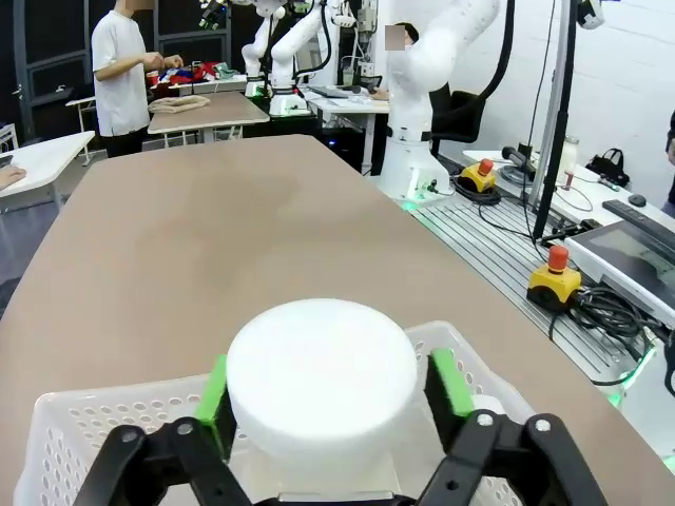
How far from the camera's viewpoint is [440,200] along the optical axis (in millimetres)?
960

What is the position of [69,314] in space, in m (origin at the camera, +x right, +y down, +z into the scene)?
(-0.299, 0.061, 0.350)

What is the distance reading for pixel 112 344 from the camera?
321mm

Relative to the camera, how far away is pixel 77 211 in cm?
58.4

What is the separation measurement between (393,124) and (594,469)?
847 mm

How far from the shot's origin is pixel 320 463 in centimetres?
9.3

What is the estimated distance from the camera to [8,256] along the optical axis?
2049 mm

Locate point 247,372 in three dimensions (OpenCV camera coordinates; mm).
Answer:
(-26, 33, 108)

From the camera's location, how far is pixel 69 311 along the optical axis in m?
0.35

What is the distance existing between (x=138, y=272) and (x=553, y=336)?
62.6cm

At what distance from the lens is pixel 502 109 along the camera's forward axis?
9.919 feet

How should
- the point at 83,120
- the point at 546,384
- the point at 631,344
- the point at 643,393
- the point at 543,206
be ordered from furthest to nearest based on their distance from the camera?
the point at 83,120, the point at 543,206, the point at 631,344, the point at 643,393, the point at 546,384

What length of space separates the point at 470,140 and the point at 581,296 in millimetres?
2492

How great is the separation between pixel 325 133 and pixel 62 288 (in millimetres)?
2680

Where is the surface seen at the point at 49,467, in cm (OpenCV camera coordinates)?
(-16.3, 11.7, 14.7)

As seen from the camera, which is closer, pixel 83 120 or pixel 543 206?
pixel 543 206

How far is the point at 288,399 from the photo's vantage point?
10.0cm

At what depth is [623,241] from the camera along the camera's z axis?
74.4 centimetres

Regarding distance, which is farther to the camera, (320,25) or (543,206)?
(320,25)

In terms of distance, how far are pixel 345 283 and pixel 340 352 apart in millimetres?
314

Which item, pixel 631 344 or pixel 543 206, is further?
pixel 543 206

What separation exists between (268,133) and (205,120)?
16.27 inches

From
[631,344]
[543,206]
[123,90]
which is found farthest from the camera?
[123,90]
